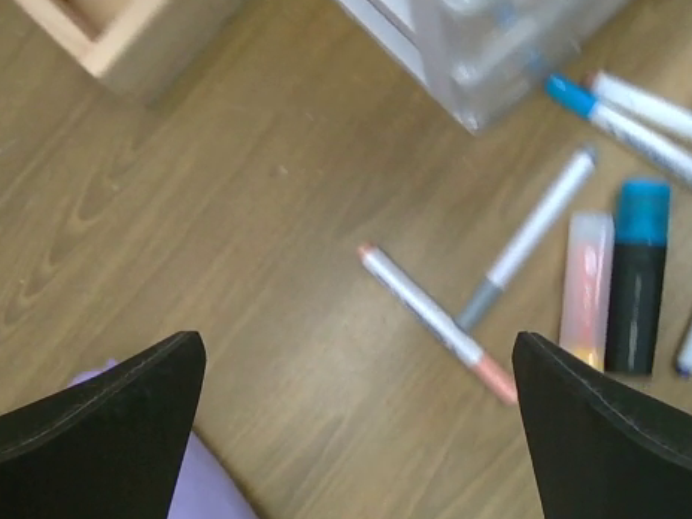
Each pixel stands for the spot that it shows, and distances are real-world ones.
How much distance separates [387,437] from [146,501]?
0.768ft

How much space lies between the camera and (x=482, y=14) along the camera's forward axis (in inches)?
8.59

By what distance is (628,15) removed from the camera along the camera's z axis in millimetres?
324

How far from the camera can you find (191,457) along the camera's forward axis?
0.34 meters

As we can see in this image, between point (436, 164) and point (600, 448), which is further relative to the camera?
point (436, 164)

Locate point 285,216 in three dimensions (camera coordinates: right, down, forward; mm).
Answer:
(-36, -26, 361)

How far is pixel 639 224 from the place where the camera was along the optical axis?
300mm

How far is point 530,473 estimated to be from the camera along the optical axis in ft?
1.04

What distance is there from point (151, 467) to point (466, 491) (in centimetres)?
24.7

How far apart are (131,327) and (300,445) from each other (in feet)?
0.43

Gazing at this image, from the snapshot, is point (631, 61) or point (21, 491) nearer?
point (21, 491)

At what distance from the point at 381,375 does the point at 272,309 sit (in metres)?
0.08

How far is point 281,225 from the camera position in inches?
14.21

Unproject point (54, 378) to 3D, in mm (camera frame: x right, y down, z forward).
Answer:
(-189, 77, 387)

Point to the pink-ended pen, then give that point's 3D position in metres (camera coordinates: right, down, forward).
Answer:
[437, 324], at (0.052, 0.036, 0.325)

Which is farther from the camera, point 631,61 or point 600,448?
point 631,61

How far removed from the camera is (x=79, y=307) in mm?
387

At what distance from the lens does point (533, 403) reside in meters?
0.13
